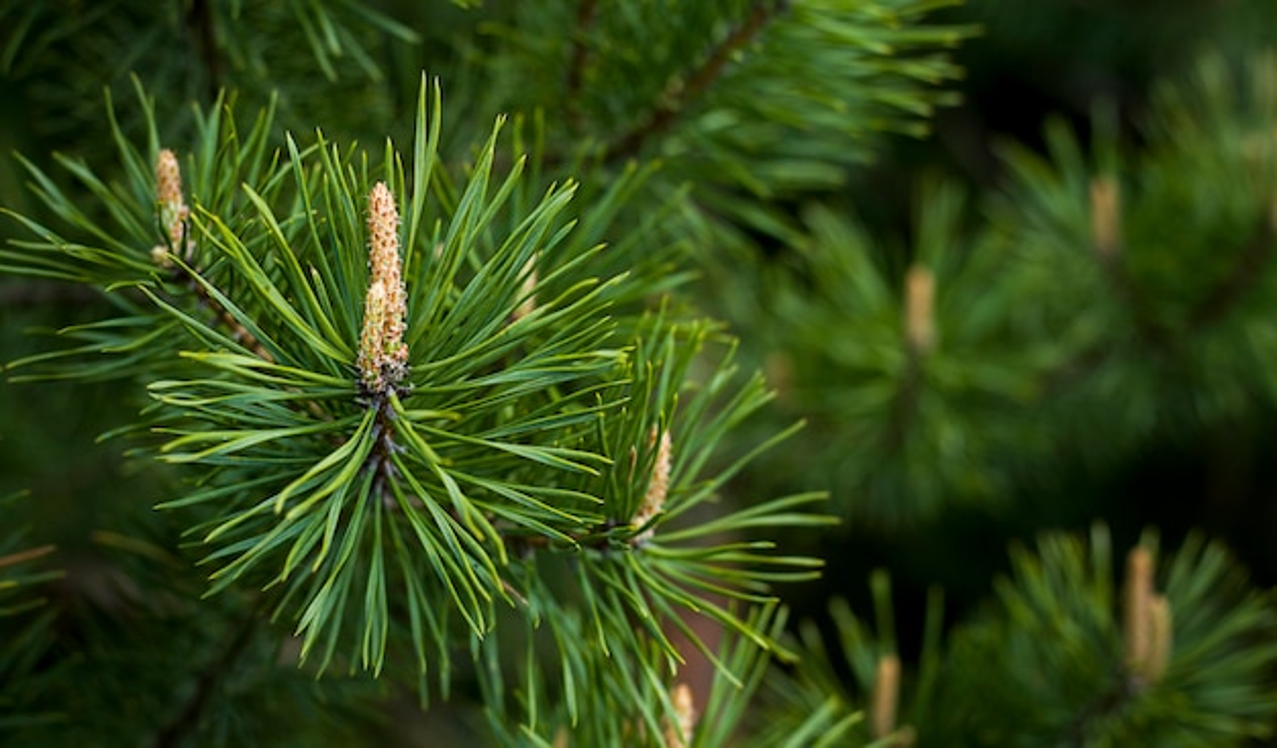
Looking at the picture, what's the actual width of the small emerging cone at (384, 298)? (in inches)
=> 0.3 in
Report the longest visible dimension of the small emerging cone at (384, 298). (in inches)
=> 1.7 in
What's the depth to the small emerging cone at (384, 298)? (in inches)
=> 16.1 in
